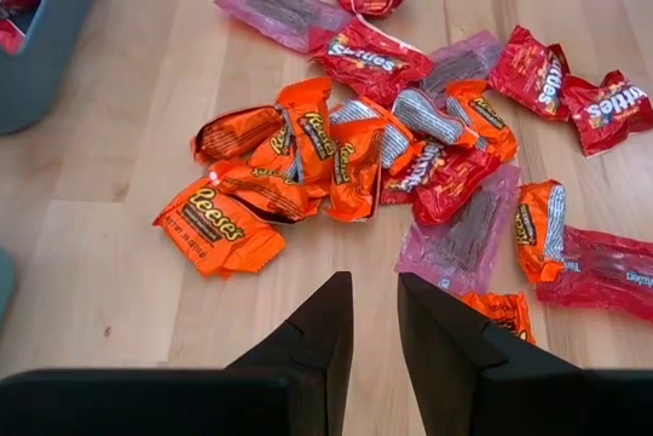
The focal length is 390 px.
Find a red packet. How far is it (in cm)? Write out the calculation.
Position in the image: (612, 110)
Edges: (573, 118), (644, 93)
Size in pixels = √((644 - 573)² + (118 - 93)²) = 75 px
Real size ≈ 6.0 cm
Distance from the camera = focal length · real size / size in pixels = 390 · 6.0 / 75 = 31.2 cm
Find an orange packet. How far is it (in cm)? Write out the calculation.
Position in the image: (227, 242)
Edges: (180, 194), (257, 271)
Size in pixels = √((257 - 180)² + (271 - 194)²) = 109 px
Real size ≈ 7.0 cm
Distance from the camera = focal length · real size / size in pixels = 390 · 7.0 / 109 = 25.0 cm
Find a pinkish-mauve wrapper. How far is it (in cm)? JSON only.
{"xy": [423, 260], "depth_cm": 26.3}
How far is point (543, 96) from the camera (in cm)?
31.8
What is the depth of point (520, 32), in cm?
34.3
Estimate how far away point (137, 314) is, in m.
0.233
